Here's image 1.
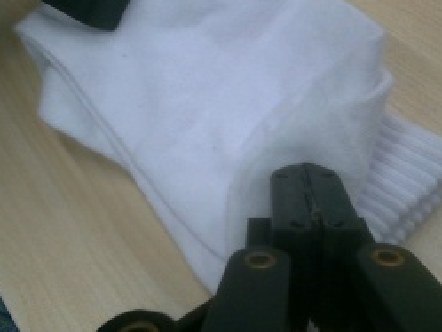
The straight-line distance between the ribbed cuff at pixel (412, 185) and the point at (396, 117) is 3.6 centimetres.
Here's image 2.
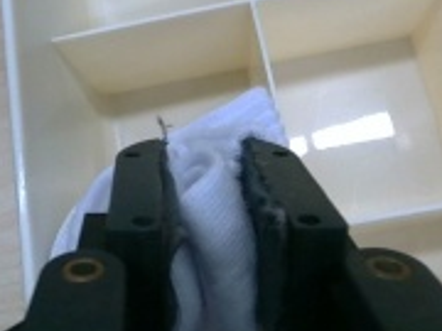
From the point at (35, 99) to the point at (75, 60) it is 3.6 centimetres.
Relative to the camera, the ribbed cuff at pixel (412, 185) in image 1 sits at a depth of 9.0 centimetres.
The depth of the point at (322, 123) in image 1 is 9.3 centimetres.
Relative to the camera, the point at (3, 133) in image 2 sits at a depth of 19.1 centimetres.
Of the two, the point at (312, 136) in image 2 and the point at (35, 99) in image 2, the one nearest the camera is the point at (35, 99) in image 2.
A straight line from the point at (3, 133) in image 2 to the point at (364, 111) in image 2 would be 13.0 centimetres long.
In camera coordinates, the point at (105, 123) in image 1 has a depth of 13.1 centimetres.
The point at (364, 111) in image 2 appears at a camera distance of 18.8 centimetres.
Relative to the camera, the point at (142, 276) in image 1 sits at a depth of 13.7 centimetres.
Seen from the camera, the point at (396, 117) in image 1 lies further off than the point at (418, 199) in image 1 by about 2.9 centimetres.
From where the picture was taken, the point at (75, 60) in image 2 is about 15.9 centimetres away.
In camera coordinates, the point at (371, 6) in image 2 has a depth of 16.2 centimetres.
